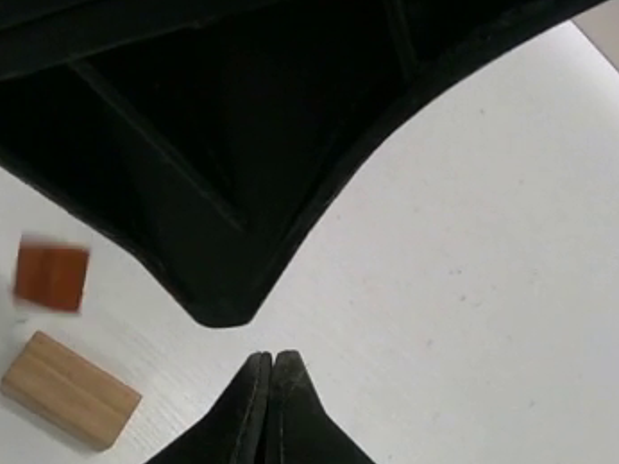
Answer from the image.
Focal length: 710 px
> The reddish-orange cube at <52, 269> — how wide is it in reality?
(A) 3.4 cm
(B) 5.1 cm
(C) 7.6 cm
A
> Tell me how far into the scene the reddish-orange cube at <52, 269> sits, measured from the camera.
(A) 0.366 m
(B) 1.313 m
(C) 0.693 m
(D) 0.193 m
A
